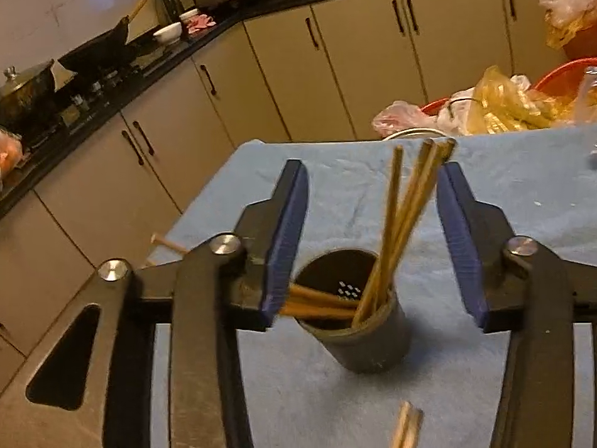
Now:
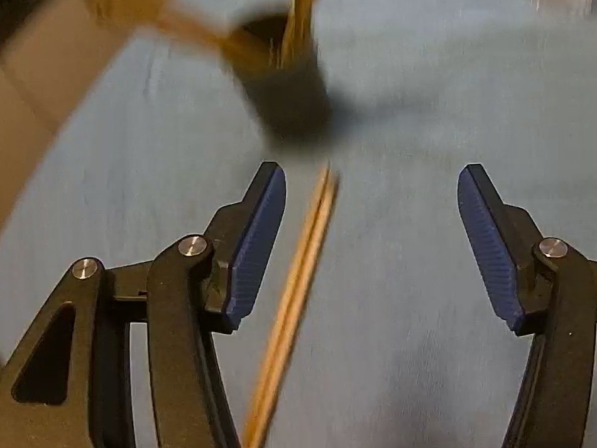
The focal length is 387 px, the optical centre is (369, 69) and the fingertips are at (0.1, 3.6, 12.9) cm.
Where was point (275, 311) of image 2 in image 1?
out of view
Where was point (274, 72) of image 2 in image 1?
[356, 335]
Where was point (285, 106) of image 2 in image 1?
[365, 355]
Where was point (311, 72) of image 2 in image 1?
[391, 321]
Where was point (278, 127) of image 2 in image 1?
[356, 367]
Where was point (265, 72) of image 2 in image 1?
[346, 336]
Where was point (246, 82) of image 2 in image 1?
[324, 340]
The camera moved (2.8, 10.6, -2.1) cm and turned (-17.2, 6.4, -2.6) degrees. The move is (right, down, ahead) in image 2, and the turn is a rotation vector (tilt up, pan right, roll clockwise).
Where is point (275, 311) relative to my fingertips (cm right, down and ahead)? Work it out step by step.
Match in image 1: out of view, so can't triangulate
Depth by eye ≈ 23.1 cm
Right of the camera ≈ -6.8 cm
Down from the camera ≈ 17.3 cm
From the fingertips = (right, down, depth) − fingertips = (-6.8, 17.3, 23.1) − (0.1, 3.6, 12.9) = (-6.9, 13.7, 10.2) cm
Would closing now pinch that exact spot? no
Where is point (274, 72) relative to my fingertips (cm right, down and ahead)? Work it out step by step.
Match in image 1: (356, 335)
Lens distortion: too large to triangulate
Depth by eye ≈ 28.3 cm
Right of the camera ≈ -7.1 cm
Down from the camera ≈ 0.2 cm
From the fingertips = (right, down, depth) − fingertips = (-7.1, 0.2, 28.3) − (0.1, 3.6, 12.9) = (-7.2, -3.4, 15.4) cm
Would closing now pinch that exact spot? no
